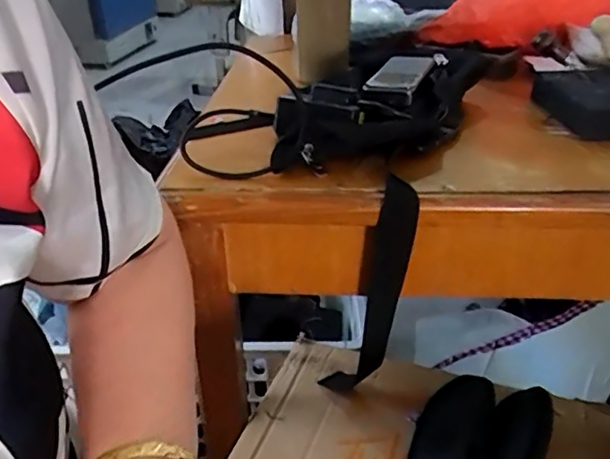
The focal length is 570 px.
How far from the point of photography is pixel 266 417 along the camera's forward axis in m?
0.637

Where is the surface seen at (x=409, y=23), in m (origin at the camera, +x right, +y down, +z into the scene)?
(0.153, -0.302, 0.837)

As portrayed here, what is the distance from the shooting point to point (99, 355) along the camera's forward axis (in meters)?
0.329

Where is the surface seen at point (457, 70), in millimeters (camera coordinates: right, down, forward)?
(171, -179, 642)

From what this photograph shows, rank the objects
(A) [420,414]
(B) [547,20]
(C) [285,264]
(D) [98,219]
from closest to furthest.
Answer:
(D) [98,219] → (C) [285,264] → (A) [420,414] → (B) [547,20]

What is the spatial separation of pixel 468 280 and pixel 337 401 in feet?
0.741

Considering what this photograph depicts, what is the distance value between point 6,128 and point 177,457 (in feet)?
0.624

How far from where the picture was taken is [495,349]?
0.959 metres

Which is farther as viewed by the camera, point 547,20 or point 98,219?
point 547,20

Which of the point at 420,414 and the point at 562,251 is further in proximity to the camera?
the point at 420,414

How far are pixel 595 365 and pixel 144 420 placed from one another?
89.3 centimetres

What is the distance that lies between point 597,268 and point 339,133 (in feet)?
0.826

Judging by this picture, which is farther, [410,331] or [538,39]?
[410,331]

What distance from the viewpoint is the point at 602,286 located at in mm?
509

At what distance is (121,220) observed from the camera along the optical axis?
0.321 meters

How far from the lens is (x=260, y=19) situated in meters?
1.011

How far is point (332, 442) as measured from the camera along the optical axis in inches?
23.38

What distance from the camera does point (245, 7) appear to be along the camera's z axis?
105.5 centimetres

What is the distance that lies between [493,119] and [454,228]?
19.8 centimetres

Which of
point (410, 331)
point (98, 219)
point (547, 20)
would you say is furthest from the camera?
point (410, 331)

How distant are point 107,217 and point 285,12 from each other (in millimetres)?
776

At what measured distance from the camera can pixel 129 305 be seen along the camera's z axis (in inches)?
13.57

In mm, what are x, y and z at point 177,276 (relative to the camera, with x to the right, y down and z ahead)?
(-83, 31, 373)
